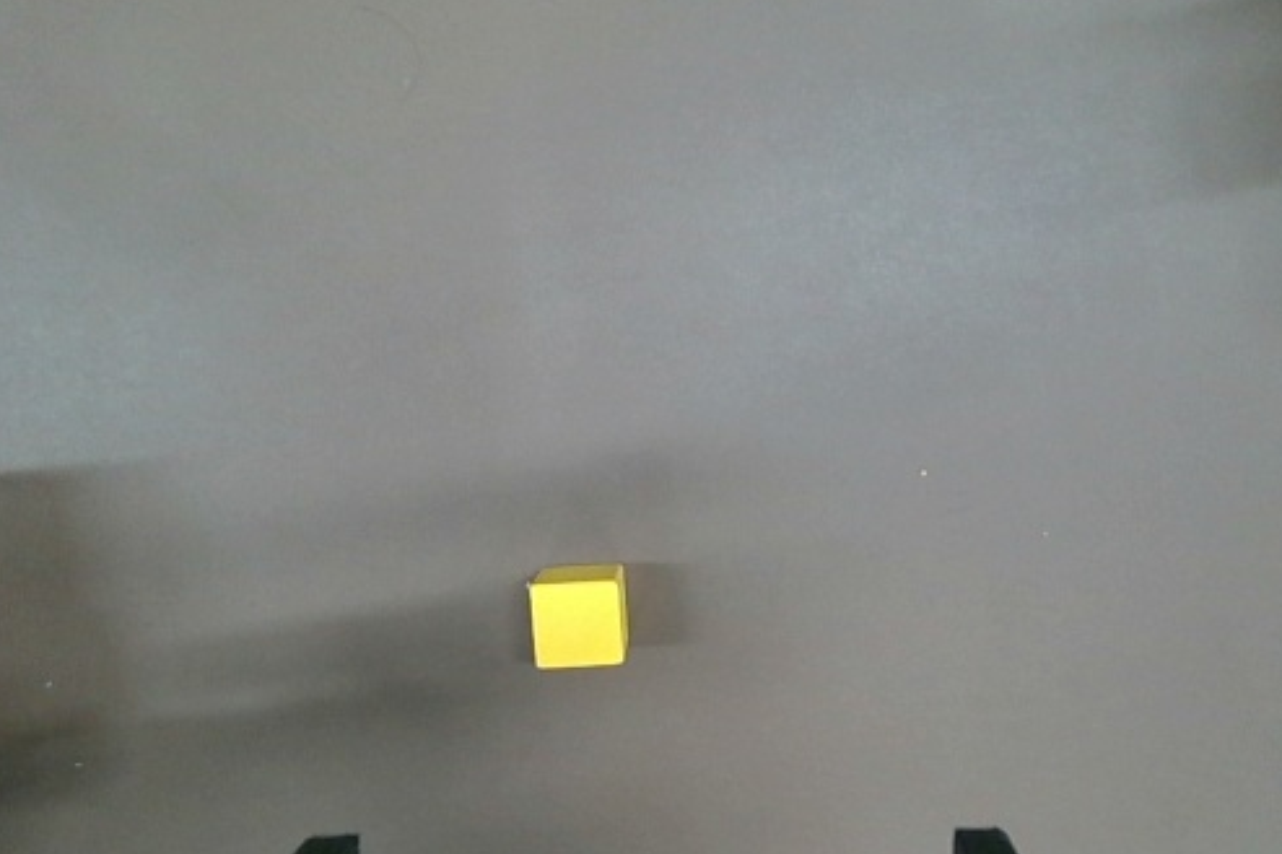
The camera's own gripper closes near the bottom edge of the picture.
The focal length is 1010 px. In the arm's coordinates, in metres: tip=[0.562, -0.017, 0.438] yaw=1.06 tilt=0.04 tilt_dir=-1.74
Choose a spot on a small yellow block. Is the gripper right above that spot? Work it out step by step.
Small yellow block: pixel (577, 603)
Going straight down, the gripper lands at: (730, 488)
Gap right in the picture ≈ -0.085 m
Gap up in the picture ≈ -0.058 m
Picture right, in the arm's axes = (cos(yaw), sin(yaw)) = (cos(1.06), sin(1.06)) = (0.489, 0.872)
Picture up, in the arm's axes = (-sin(yaw), cos(yaw)) = (-0.872, 0.489)
Move = gap right × picture right + gap up × picture up = -0.085 × (0.489, 0.872) + (-0.058) × (-0.872, 0.489) = (0.009, -0.102) m
New position = tip + move = (0.562, -0.017) + (0.009, -0.102) = (0.571, -0.119) m
Length of the move = √(0.009² + (-0.102)²) = 0.102 m
Lined up (within 0.02 m)? 0.102 ≥ 0.02, so no
